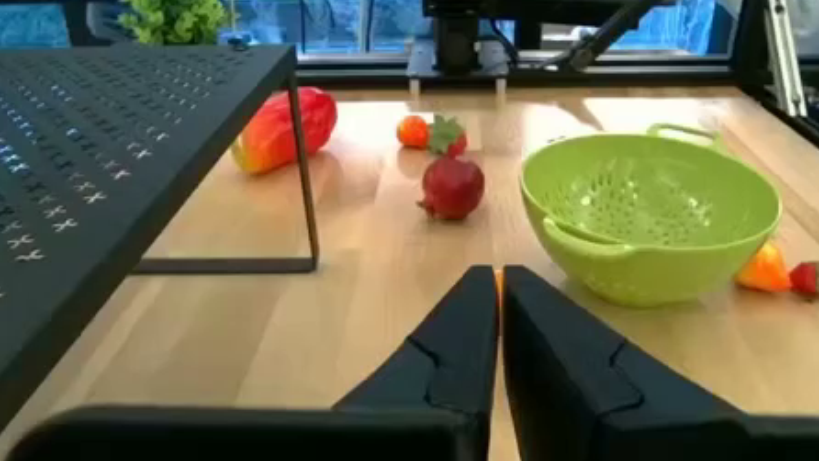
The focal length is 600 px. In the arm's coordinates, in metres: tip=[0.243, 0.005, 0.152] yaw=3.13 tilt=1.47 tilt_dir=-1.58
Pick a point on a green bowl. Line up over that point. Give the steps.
Green bowl: at (650, 210)
Going straight down, the gripper lands: below the image
Gap right in the image ≈ 0.128 m
Gap up in the image ≈ 0.258 m
Image right, in the arm's axes = (cos(yaw), sin(yaw)) = (cos(3.13), sin(3.13)) = (-1.000, 0.012)
Image up, in the arm's axes = (-sin(yaw), cos(yaw)) = (-0.012, -1.000)
Move = gap right × image right + gap up × image up = 0.128 × (-1.000, 0.012) + 0.258 × (-0.012, -1.000) = (-0.131, -0.256) m
Goal = tip + move = (0.243, 0.005) + (-0.131, -0.256) = (0.112, -0.251) m
Distance to move = √((-0.131)² + (-0.256)²) = 0.288 m
Lined up before the move (within 0.02 m)? 0.288 ≥ 0.02, so no
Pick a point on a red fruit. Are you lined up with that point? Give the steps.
Red fruit: at (452, 180)
Going straight down, the gripper lands: below the image
Gap right in the image ≈ -0.002 m
Gap up in the image ≈ 0.317 m
Image right, in the arm's axes = (cos(yaw), sin(yaw)) = (cos(3.13), sin(3.13)) = (-1.000, 0.012)
Image up, in the arm's axes = (-sin(yaw), cos(yaw)) = (-0.012, -1.000)
Move = gap right × image right + gap up × image up = -0.002 × (-1.000, 0.012) + 0.317 × (-0.012, -1.000) = (-0.002, -0.317) m
Goal = tip + move = (0.243, 0.005) + (-0.002, -0.317) = (0.241, -0.312) m
Distance to move = √((-0.002)² + (-0.317)²) = 0.317 m
Lined up (within 0.02 m)? 0.317 ≥ 0.02, so no
